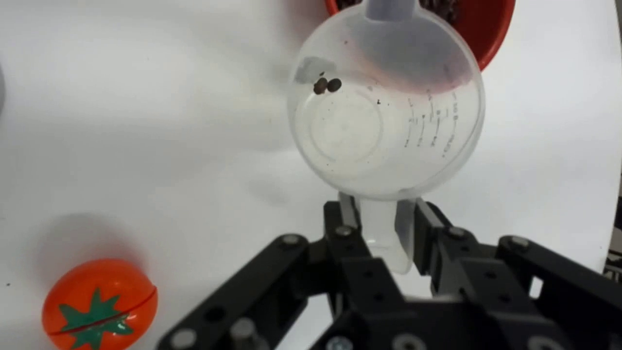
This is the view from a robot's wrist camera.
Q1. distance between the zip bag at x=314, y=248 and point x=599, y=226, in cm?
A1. not visible

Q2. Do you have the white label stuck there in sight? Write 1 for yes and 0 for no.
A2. 0

Q3. Locate any bowl there with one point.
A3. x=493, y=36

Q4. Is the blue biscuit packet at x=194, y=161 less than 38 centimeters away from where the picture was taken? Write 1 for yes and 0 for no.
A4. blue biscuit packet not visible

